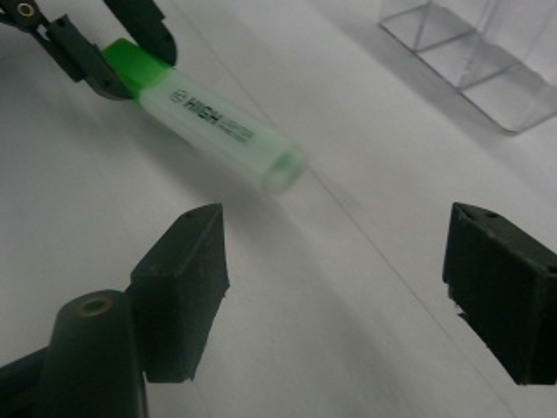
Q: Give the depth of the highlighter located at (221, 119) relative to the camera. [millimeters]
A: Roughly 159 mm.
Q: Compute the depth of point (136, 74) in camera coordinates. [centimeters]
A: Its depth is about 17.6 cm.
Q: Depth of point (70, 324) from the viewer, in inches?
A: The camera is 2.5 in from point (70, 324).
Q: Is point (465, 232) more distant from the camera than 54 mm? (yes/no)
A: yes
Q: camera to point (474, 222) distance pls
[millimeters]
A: Looks like 83 mm.
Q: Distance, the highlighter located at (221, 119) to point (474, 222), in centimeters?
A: They're about 10.9 cm apart.
